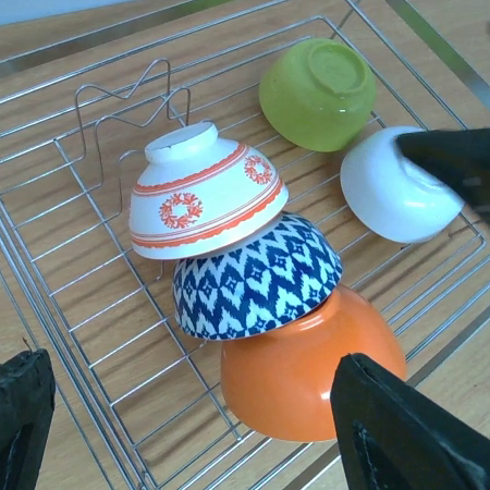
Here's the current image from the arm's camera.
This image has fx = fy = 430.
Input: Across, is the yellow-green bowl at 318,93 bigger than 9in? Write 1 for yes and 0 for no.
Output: 0
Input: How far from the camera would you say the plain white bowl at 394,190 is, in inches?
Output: 13.7in
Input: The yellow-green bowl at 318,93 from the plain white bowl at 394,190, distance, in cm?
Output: 10.5cm
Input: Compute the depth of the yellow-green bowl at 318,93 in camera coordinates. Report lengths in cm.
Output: 37.1cm
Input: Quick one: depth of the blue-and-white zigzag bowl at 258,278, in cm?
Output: 23.7cm
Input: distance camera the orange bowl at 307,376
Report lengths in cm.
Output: 22.5cm
